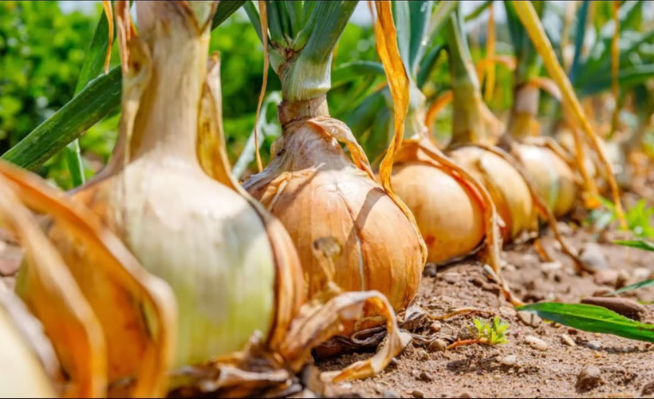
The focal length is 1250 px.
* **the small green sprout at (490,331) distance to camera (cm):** 58.8
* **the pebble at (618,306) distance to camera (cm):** 67.5
